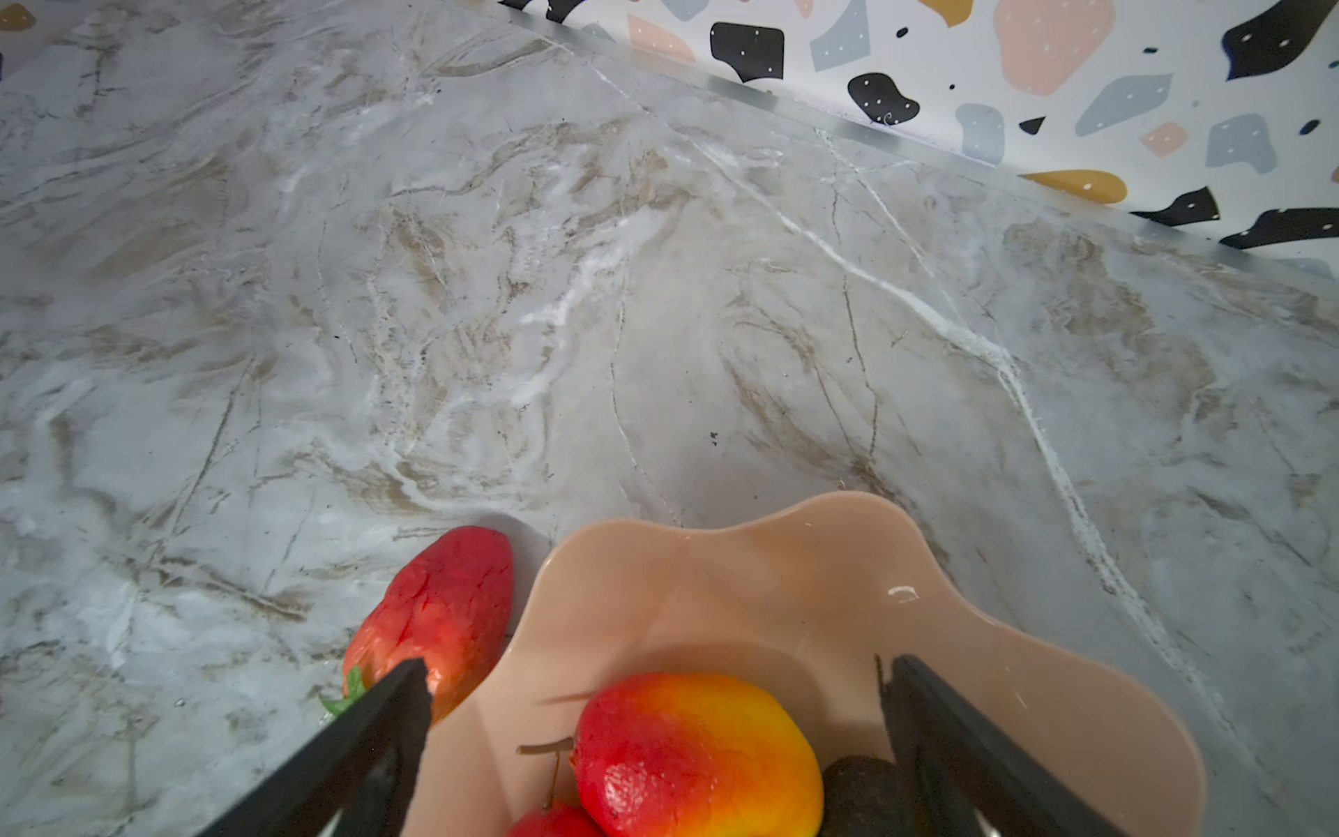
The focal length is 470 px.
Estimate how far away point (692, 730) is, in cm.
14.9
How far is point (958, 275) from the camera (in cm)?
27.0
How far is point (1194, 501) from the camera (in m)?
0.222
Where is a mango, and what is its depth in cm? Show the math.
Location: (694, 759)
Edge pixels: (572, 755), (814, 755)
Size in pixels = 814 - 572 = 242 px
Physical size ≈ 7.9 cm
Depth = focal length · physical size / size in pixels = 470 · 7.9 / 242 = 15.3 cm
